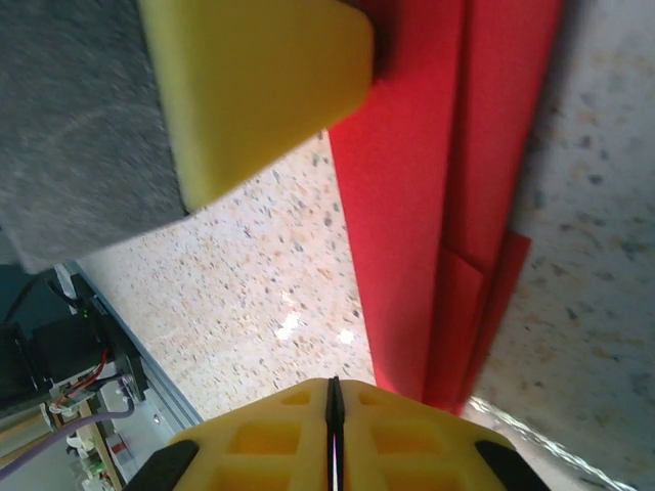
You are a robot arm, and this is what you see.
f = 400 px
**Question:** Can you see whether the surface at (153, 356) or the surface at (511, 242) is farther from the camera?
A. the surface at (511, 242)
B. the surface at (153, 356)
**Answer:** B

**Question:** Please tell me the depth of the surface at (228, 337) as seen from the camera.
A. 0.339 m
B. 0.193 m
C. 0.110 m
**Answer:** B

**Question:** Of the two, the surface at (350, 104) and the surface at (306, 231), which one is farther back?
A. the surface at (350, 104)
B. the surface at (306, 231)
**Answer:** B

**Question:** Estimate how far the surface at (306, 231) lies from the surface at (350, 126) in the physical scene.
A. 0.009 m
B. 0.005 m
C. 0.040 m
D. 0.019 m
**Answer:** C

